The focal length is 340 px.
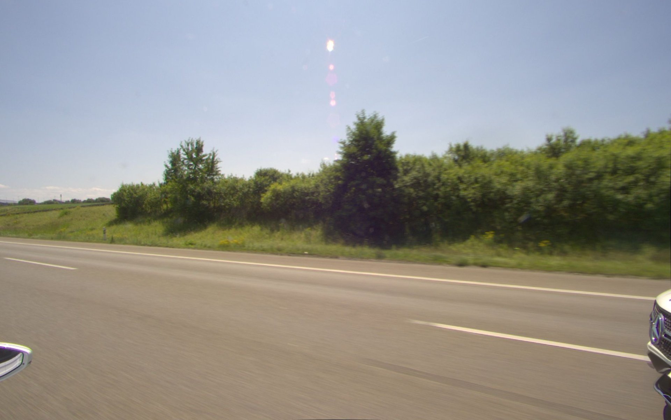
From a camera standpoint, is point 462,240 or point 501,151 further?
point 501,151

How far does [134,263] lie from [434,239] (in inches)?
550

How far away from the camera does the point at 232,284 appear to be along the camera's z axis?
26.4 ft

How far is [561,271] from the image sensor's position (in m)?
10.4

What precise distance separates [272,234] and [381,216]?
28.7 ft

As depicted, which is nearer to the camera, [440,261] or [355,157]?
[440,261]

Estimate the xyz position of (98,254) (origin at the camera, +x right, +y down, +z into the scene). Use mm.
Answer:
(-10228, 1600, 14785)

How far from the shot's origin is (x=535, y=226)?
1820 centimetres

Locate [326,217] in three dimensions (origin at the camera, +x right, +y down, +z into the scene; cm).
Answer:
(-73, 9, 2587)

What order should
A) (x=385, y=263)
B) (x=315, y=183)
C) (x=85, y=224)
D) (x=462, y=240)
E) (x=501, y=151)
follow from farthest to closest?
(x=85, y=224)
(x=315, y=183)
(x=501, y=151)
(x=462, y=240)
(x=385, y=263)

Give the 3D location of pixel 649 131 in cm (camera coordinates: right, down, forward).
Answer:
(1759, -455, 1924)

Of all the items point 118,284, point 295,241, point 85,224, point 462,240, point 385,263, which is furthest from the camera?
point 85,224

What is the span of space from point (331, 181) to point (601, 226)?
49.5 feet

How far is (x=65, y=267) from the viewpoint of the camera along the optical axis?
426 inches

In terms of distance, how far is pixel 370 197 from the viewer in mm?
19770

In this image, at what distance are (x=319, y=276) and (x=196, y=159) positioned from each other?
27.2m

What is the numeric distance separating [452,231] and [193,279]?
586 inches

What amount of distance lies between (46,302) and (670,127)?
26.8m

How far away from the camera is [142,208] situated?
4109cm

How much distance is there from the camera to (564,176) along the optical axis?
16741mm

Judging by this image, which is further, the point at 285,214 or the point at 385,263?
the point at 285,214

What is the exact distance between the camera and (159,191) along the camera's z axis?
37.1 m

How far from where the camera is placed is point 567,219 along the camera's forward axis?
17.9 meters
